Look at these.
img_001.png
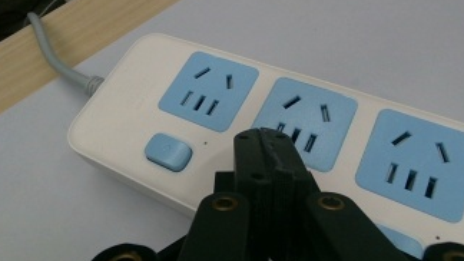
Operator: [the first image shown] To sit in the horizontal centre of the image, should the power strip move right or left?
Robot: left
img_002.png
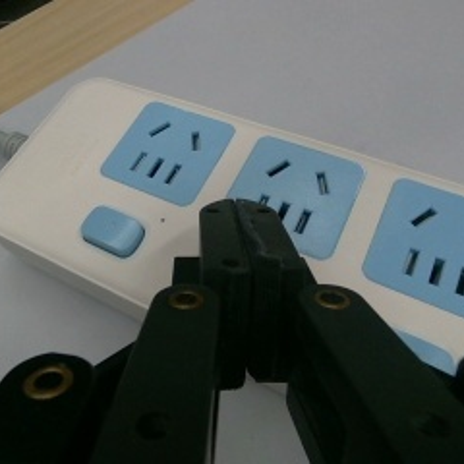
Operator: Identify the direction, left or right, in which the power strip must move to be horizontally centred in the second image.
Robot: left
